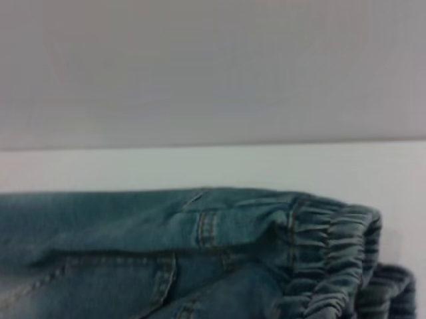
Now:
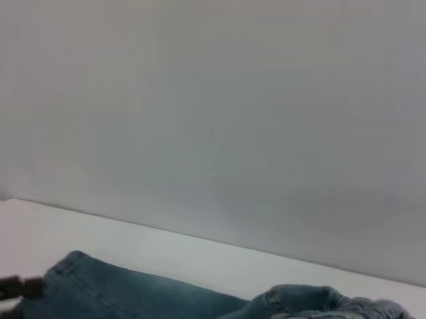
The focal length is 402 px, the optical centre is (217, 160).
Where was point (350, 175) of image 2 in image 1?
[203, 25]
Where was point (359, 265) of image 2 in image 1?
[232, 138]
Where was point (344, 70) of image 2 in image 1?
out of view
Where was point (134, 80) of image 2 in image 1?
out of view
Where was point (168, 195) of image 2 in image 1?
[16, 103]
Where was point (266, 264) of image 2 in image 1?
[140, 159]
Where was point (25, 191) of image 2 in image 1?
out of view
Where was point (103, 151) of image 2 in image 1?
out of view
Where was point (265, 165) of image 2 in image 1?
[112, 32]
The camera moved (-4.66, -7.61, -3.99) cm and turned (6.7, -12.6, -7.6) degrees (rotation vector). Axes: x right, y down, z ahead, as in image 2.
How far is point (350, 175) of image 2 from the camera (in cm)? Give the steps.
Match in image 1: (203, 25)
Lens distortion: small
With the camera's turn undone = (203, 25) rotated by (-6.7, 12.6, 7.6) degrees = (306, 79)
Parallax in y = 79 - 175 = -96 px
Pixels from centre = 79 - 160 = -81 px
Depth = (focal length * move down - pixels from centre * move ahead) / parallax = (402 * (-7.61) - (-81) * (-3.99)) / (-96) = (-3059.22 - 323.19) / (-96) = -3382.41 / (-96) = 35.2 cm
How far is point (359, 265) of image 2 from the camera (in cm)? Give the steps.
Match in image 1: (232, 138)
Lens distortion: small
With the camera's turn undone = (232, 138) rotated by (-6.7, 12.6, 7.6) degrees = (322, 193)
Parallax in y = 193 - 265 = -72 px
Pixels from centre = 193 - 160 = 33 px
Depth = (focal length * move down - pixels from centre * move ahead) / parallax = (402 * (-7.61) - 33 * (-3.99)) / (-72) = (-3059.22 - (-131.67)) / (-72) = -2927.55 / (-72) = 40.7 cm
